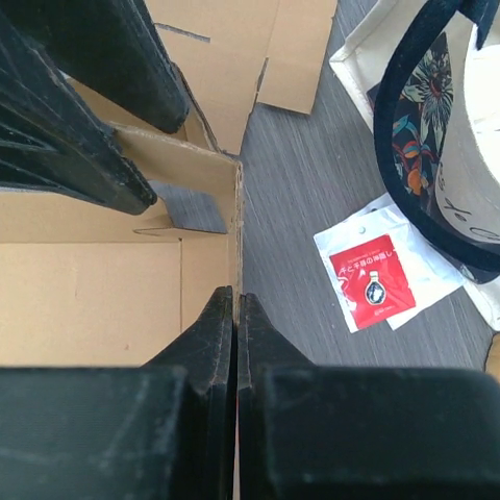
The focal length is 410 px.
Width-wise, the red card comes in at 0.06 metres.
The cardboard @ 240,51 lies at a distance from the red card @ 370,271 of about 0.26 metres.
